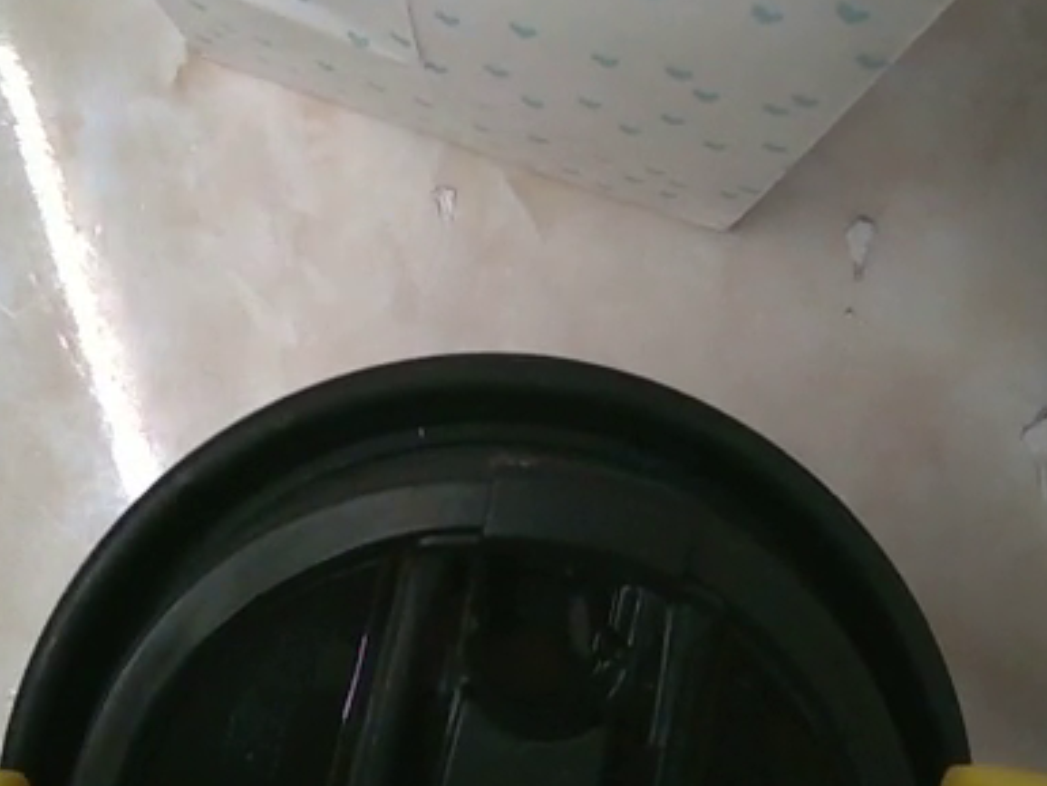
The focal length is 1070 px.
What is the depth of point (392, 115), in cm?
20.1
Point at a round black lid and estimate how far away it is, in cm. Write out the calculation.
Pixel: (490, 713)
Edges: (17, 708), (955, 708)
Size in the image = 955 - 17 = 938 px
Physical size ≈ 8.7 cm
Depth = focal length · physical size / size in the image = 1070 · 8.7 / 938 = 9.9 cm
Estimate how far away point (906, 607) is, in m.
0.101
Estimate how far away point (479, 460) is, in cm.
9.3
